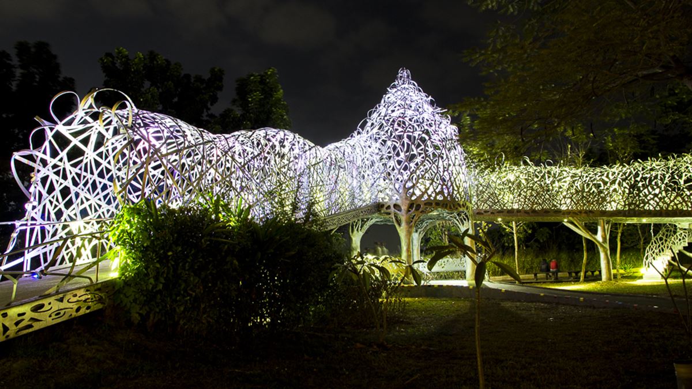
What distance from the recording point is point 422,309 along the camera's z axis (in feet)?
33.2

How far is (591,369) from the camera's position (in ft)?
15.5

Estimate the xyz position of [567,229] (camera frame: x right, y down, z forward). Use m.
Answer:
(12.04, 1.88, 26.95)

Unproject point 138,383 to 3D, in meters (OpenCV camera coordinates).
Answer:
(-1.79, 1.63, 4.27)

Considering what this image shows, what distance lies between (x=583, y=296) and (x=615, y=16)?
8105 mm

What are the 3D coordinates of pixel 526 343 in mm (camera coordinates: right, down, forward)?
(2262, 1867, 6230)

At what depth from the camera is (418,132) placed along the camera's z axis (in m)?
15.7

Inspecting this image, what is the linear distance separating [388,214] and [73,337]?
41.8 feet

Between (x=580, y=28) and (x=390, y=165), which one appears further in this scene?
(x=390, y=165)

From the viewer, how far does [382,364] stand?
16.8 ft

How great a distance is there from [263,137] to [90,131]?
11.5 ft

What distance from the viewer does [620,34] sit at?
5.78m

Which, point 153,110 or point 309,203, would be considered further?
point 153,110

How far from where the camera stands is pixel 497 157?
8.02 metres

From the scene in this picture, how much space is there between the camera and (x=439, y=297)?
1283cm

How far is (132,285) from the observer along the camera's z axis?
5434 mm

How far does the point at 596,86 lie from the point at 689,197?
1373 centimetres

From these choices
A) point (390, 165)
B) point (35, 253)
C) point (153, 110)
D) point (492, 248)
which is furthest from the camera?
point (153, 110)

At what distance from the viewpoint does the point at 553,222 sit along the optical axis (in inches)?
1078

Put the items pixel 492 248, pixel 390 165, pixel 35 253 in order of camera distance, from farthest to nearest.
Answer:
pixel 390 165, pixel 35 253, pixel 492 248

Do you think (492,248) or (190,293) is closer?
(492,248)

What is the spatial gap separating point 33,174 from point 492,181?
15083 mm

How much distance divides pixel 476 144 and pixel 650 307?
14.8 feet
